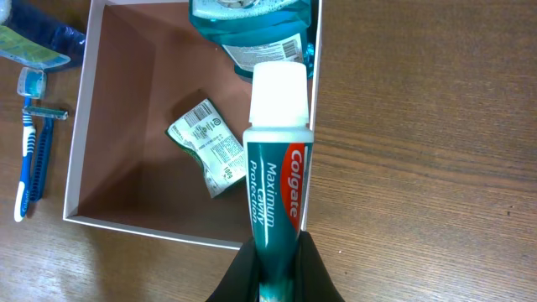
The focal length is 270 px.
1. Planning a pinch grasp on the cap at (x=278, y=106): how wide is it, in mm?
15 mm
